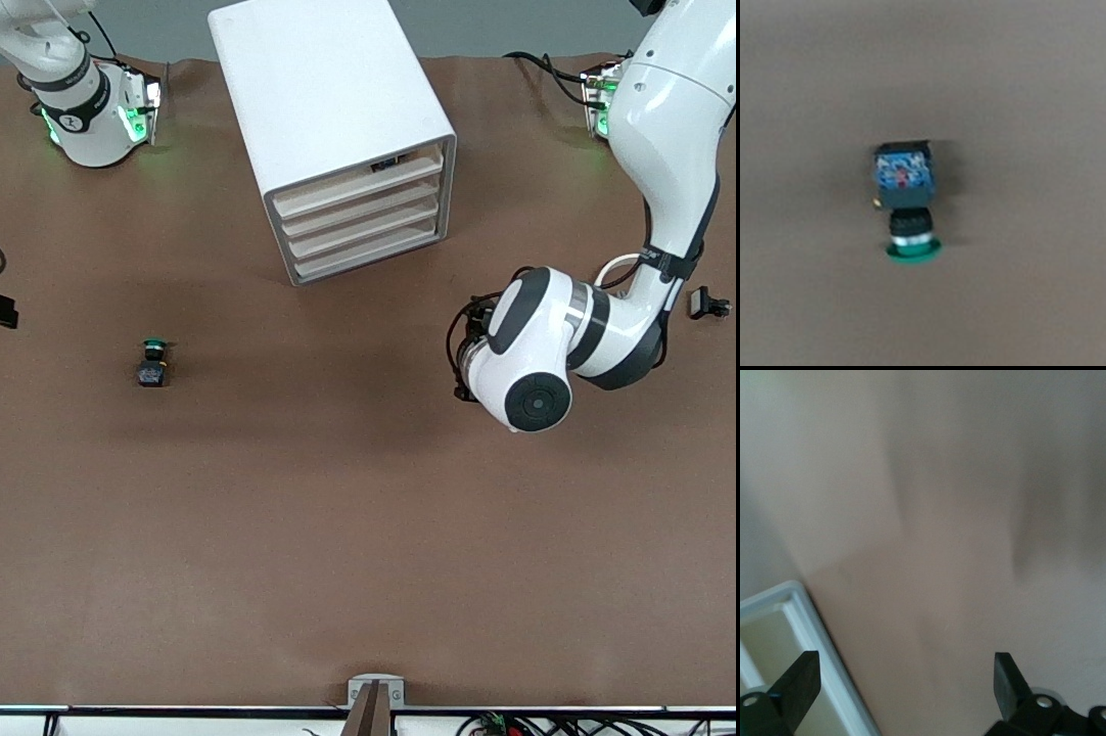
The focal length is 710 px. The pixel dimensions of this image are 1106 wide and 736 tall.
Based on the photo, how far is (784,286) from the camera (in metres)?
0.538

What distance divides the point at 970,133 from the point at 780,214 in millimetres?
149

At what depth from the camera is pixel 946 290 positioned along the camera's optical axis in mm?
517

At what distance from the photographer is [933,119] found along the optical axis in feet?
1.550

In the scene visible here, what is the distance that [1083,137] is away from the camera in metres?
0.458

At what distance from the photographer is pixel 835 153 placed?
494 millimetres

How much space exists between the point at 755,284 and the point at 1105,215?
0.261 metres

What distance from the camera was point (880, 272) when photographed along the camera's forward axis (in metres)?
0.520

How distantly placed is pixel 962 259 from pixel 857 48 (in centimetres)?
16.4

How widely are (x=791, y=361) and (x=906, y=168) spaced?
0.200 meters

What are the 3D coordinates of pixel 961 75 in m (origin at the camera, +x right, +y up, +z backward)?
(0.026, 0.070, -0.458)

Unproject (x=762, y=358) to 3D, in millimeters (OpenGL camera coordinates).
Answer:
(-121, -134, -564)

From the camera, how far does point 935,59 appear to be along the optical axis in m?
0.457

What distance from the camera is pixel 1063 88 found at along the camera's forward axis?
0.449 m

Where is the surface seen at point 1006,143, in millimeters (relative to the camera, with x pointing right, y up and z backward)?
(57, 27, -469)

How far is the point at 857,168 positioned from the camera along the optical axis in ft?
1.623

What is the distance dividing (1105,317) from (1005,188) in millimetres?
124
